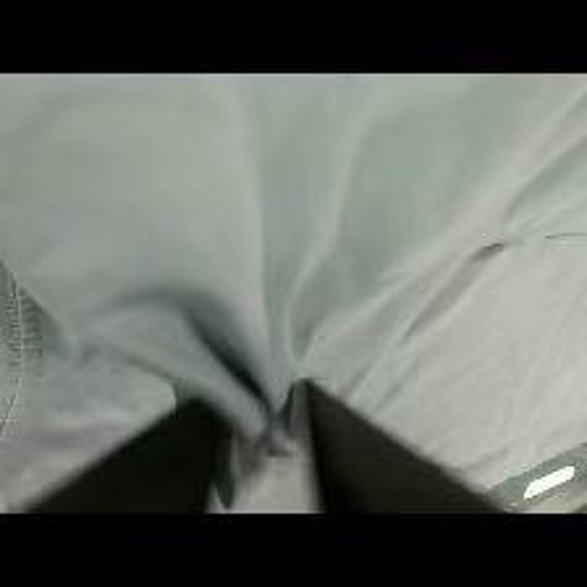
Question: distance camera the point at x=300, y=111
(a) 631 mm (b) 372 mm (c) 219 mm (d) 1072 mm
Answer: (c)

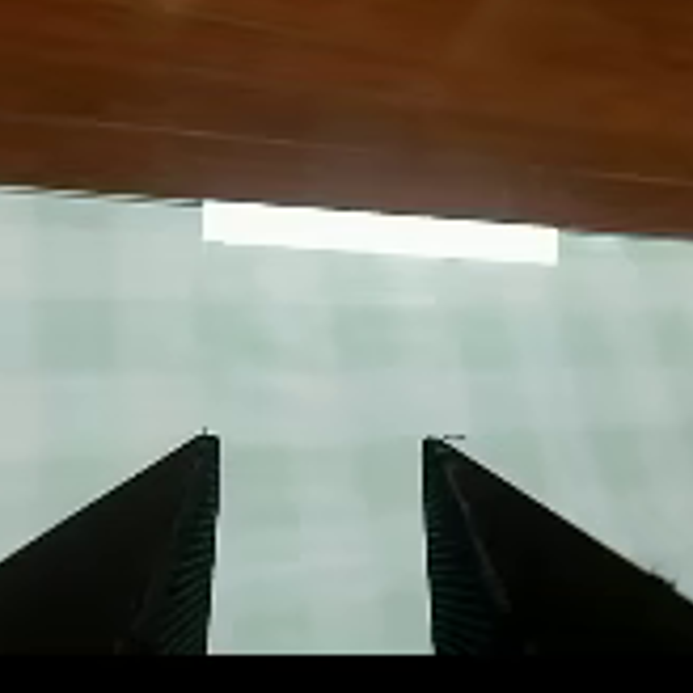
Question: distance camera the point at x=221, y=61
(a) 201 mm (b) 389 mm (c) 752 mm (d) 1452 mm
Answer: (b)

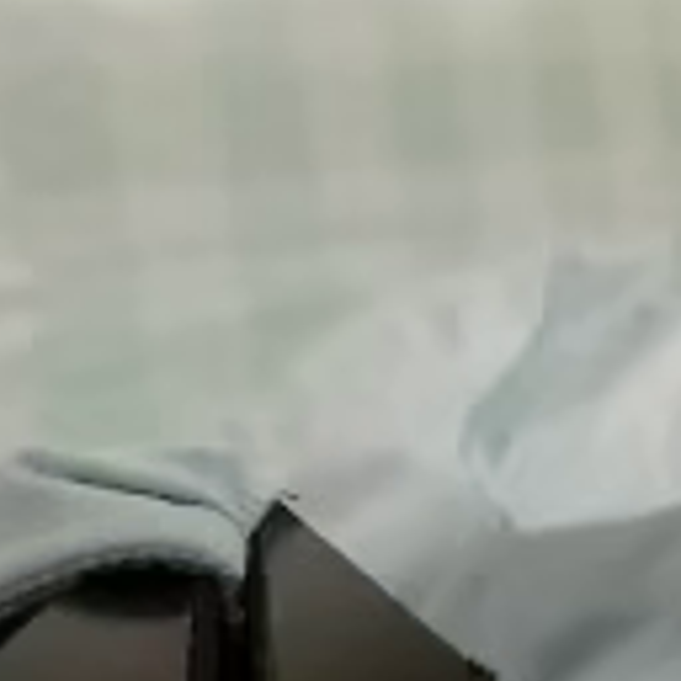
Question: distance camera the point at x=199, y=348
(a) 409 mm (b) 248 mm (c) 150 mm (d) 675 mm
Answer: (a)

